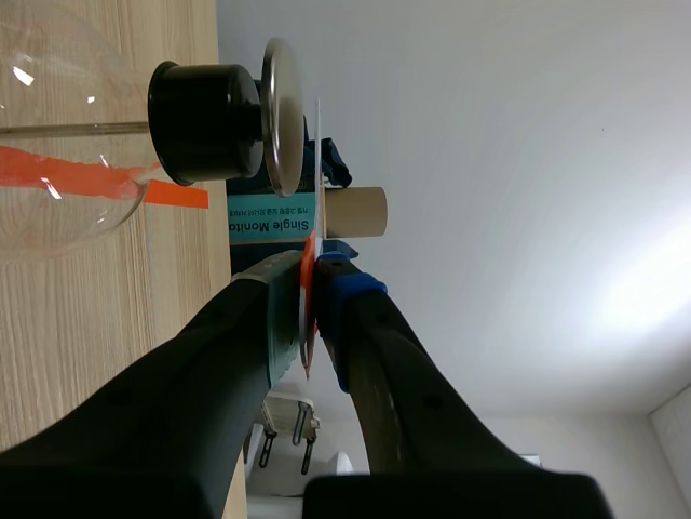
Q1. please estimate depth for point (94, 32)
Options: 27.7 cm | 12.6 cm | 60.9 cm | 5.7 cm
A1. 27.7 cm

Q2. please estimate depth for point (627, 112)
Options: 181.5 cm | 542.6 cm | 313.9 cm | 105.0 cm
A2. 105.0 cm

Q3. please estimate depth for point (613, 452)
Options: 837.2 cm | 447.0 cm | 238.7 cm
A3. 238.7 cm

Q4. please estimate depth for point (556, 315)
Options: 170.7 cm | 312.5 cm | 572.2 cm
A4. 170.7 cm

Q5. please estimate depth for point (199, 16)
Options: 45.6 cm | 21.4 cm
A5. 45.6 cm

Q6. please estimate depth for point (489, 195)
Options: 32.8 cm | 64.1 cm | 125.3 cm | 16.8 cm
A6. 125.3 cm

